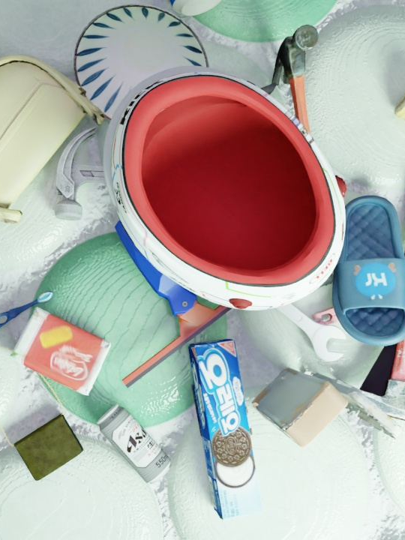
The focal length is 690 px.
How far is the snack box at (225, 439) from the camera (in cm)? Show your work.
Endpoints: (209, 342), (240, 516)
Actual size: about 23.1 cm
Apparent size = sqrt((240 - 209)^2 + (516 - 342)^2) = 177 px
Depth = focal length * actual size / apparent size = 690 * 23.1 / 177 = 90.1 cm
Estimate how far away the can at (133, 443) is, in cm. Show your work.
Endpoints: (105, 412), (162, 474)
Actual size: about 11.0 cm
Apparent size = sqrt((162 - 105)^2 + (474 - 412)^2) = 84 px
Depth = focal length * actual size / apparent size = 690 * 11.0 / 84 = 90.4 cm
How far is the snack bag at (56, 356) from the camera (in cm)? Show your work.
Endpoints: (22, 332), (100, 370)
Actual size: about 11.4 cm
Apparent size = sqrt((100 - 22)^2 + (370 - 332)^2) = 87 px
Depth = focal length * actual size / apparent size = 690 * 11.4 / 87 = 90.4 cm
